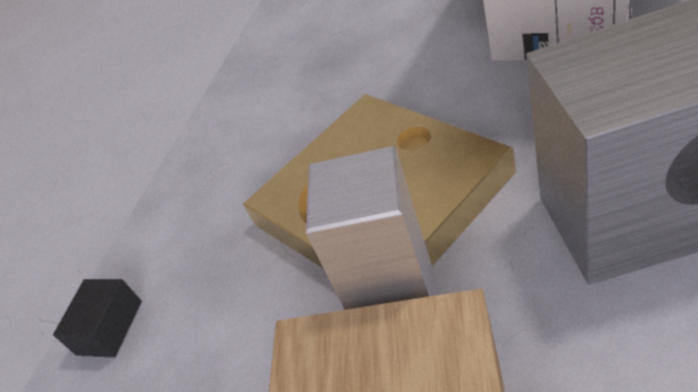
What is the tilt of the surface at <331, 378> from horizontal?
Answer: 0 deg
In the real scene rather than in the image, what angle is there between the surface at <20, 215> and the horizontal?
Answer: 0 deg
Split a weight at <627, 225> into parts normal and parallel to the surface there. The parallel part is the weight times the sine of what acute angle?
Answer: 90 deg
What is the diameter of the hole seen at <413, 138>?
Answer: 0.015m
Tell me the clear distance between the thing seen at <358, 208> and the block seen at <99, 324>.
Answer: 0.106m
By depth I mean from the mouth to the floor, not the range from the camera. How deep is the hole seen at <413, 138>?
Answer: 0.005m
